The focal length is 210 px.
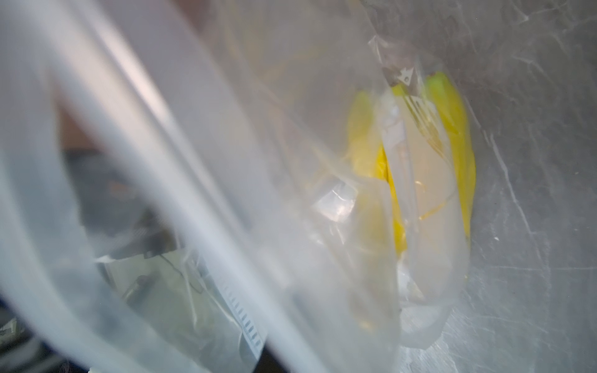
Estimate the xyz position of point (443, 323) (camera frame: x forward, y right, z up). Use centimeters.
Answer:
(21.0, 15.3, -13.3)

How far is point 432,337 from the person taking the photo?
215 millimetres

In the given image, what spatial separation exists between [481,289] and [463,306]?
2.3 centimetres

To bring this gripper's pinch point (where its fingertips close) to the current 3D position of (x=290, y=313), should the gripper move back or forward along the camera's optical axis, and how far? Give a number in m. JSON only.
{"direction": "back", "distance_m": 0.018}

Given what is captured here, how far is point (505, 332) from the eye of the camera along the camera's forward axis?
0.614ft

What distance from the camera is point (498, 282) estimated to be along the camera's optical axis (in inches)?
7.44

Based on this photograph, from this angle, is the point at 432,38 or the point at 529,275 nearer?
the point at 529,275

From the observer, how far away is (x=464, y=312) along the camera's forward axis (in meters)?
0.20

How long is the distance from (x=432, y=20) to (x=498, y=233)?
0.20 m

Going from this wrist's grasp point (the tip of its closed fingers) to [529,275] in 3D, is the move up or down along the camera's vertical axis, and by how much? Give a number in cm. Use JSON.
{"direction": "down", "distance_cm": 2.4}

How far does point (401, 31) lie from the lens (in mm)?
229

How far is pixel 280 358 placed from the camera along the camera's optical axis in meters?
0.06

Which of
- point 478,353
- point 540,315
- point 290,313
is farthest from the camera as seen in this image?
point 478,353

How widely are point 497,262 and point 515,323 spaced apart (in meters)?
0.05

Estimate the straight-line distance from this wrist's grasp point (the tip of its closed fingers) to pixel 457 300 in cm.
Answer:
20.4

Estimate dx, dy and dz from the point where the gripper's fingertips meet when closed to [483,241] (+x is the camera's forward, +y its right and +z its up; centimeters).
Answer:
(9.9, 17.8, -0.1)

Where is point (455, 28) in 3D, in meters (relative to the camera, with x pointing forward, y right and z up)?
(0.204, 0.160, 0.140)

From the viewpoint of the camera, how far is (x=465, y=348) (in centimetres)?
20.2

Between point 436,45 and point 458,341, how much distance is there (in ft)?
0.90

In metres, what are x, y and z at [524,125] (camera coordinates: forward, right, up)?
(0.180, 0.200, 0.045)

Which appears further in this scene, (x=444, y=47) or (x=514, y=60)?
(x=444, y=47)

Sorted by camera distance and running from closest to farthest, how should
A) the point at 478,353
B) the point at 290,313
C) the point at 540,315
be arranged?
the point at 290,313
the point at 540,315
the point at 478,353

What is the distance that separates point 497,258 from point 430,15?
0.23m

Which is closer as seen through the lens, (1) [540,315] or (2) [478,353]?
(1) [540,315]

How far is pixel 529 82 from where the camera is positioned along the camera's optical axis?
17.8 cm

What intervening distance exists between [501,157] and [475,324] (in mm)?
148

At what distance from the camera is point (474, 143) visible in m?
0.20
